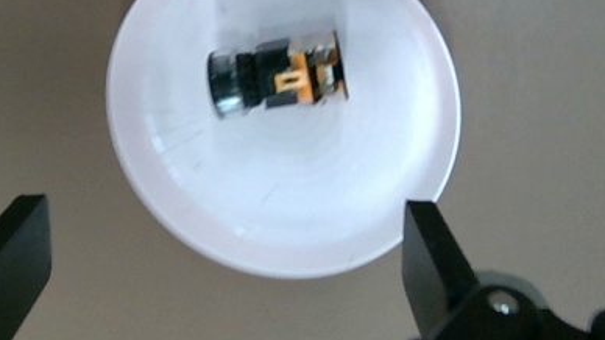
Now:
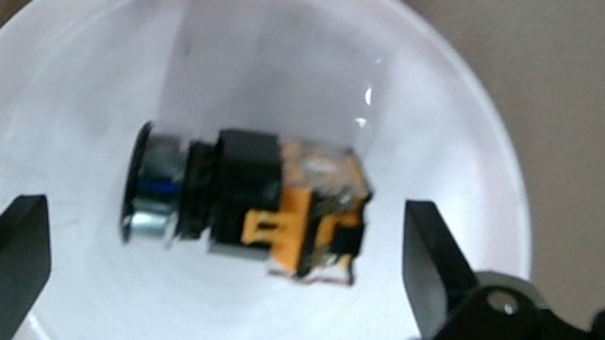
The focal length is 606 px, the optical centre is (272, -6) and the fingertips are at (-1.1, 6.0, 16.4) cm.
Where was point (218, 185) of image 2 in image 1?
[256, 69]
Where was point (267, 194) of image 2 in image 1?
[282, 63]
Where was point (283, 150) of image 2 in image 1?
[291, 42]
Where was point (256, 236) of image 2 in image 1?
[284, 87]
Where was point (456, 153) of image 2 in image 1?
[391, 9]
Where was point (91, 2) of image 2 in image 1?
[161, 2]
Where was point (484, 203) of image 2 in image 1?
[416, 30]
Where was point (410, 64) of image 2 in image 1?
out of view
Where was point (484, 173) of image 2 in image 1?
[408, 13]
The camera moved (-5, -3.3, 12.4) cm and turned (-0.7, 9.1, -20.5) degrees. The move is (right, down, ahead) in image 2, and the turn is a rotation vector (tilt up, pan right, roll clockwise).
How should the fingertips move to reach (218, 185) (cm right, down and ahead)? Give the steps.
Match in image 1: (256, 69)
Lens distortion: small
Without the rotation = (256, 69) rotated by (0.7, -9.1, 20.5) degrees = (136, 35)
Parallax in y = 35 - 185 = -150 px
Pixels from centre = 35 - (-6) = 41 px
Depth = (focal length · move down - pixels from centre · move ahead) / parallax = (606 · (-3.3) - 41 · 12.4) / (-150) = (-1999.8 - 508.4) / (-150) = -2508.2 / (-150) = 16.7 cm
Right of the camera = (x - centre x) · depth / focal length = (218 - 272) · 16.7 / 606 = -1.5 cm
Down from the camera = (y - centre y) · depth / focal length = (185 - (-6)) · 16.7 / 606 = 5.3 cm
Offset = (right, down, depth) - fingertips = (-1.5, 5.3, 16.7) - (-1.1, 6.0, 16.4) = (-0.4, -0.7, 0.3) cm
Would closing now pinch that exact spot? yes
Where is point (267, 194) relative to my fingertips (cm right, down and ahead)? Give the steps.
Match in image 1: (282, 63)
Lens distortion: small
Without the rotation = (282, 63) rotated by (0.7, -9.1, 20.5) degrees = (163, 38)
Parallax in y = 38 - 194 = -156 px
Pixels from centre = 38 - (-6) = 44 px
Depth = (focal length · move down - pixels from centre · move ahead) / parallax = (606 · (-3.3) - 44 · 12.4) / (-156) = (-1999.8 - 545.6) / (-156) = -2545.4 / (-156) = 16.3 cm
Right of the camera = (x - centre x) · depth / focal length = (267 - 272) · 16.3 / 606 = -0.1 cm
Down from the camera = (y - centre y) · depth / focal length = (194 - (-6)) · 16.3 / 606 = 5.4 cm
Offset = (right, down, depth) - fingertips = (-0.1, 5.4, 16.3) - (-1.1, 6.0, 16.4) = (1.0, -0.6, -0.1) cm
Would closing now pinch that exact spot? yes
